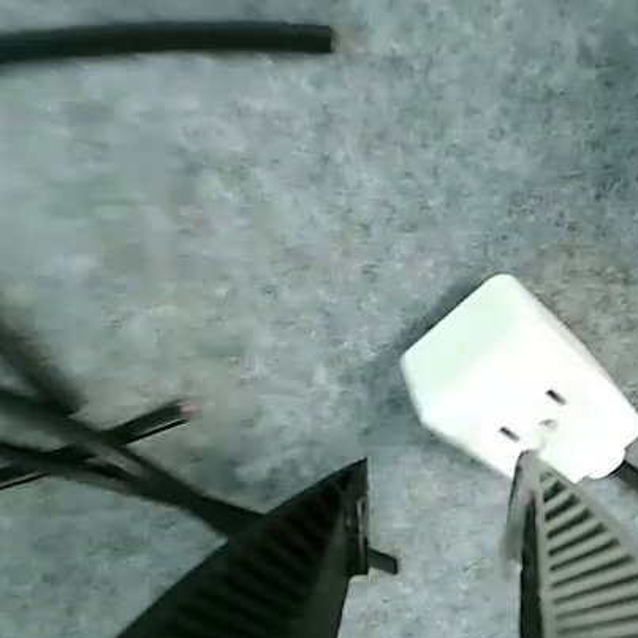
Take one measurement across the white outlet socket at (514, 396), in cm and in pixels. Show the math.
Real span ≈ 4.7 cm
Endpoints: (440, 322), (596, 477)
Span in the image = √((596 - 440)² + (477 - 322)²) = 220 px
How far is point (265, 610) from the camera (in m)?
0.094
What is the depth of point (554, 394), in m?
0.140
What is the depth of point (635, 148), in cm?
13.7
